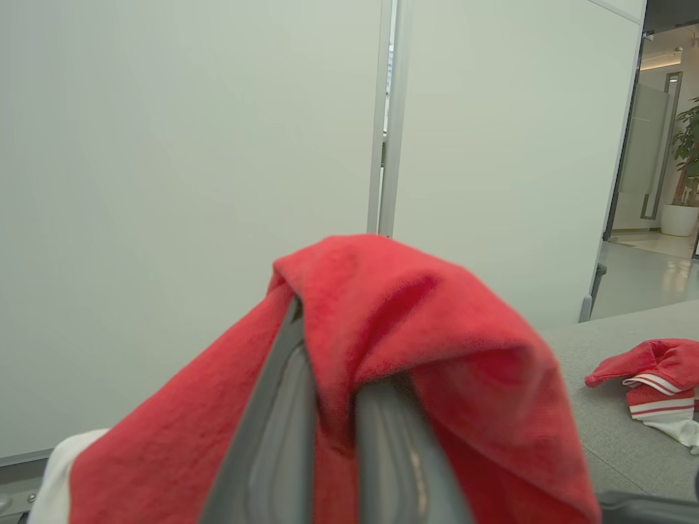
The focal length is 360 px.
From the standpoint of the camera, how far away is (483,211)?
3.541 feet

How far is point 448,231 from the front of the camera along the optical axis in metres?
1.033

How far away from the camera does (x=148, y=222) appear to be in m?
0.664

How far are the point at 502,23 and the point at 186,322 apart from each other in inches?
43.44

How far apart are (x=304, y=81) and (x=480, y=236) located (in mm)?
679

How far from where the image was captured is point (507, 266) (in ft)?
3.901

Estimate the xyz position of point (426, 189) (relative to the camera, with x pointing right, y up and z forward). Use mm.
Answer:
(207, 196, 963)

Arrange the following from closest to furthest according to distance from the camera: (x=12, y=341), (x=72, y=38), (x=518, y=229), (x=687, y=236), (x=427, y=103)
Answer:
(x=72, y=38) < (x=12, y=341) < (x=427, y=103) < (x=518, y=229) < (x=687, y=236)

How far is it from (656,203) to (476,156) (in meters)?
4.579

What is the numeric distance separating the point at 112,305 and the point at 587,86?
1.491m

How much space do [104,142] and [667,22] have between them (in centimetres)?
541.3

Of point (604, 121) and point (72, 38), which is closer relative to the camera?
point (72, 38)

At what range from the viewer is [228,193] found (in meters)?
0.723

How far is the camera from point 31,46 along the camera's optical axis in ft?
1.666

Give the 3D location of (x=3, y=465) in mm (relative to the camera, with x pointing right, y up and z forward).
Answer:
(-688, -410, 641)

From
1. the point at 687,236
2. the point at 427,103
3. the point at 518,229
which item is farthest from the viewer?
the point at 687,236

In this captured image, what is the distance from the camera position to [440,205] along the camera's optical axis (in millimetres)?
999

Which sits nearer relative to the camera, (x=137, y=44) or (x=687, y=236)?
(x=137, y=44)

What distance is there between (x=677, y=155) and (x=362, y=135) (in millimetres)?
4911

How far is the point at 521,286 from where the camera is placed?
49.17 inches

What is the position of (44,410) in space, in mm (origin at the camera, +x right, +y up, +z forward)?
(-601, -297, 653)

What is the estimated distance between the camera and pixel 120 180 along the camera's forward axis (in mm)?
623
